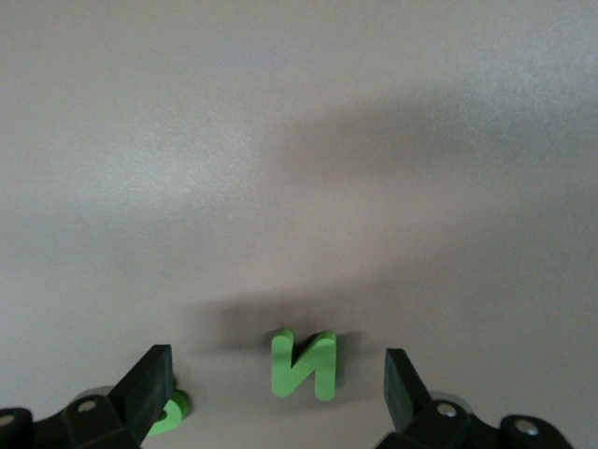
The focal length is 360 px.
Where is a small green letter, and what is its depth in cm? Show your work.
Position in the image: (290, 371)
Edge pixels: (272, 363), (335, 366)
Size in pixels = √((335 - 272)² + (366 - 363)²) = 63 px
True size ≈ 3.0 cm
Distance = focal length × true size / size in pixels = 360 × 3.0 / 63 = 17.1 cm
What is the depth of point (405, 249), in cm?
16.3
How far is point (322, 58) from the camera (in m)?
0.150
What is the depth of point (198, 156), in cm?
16.2
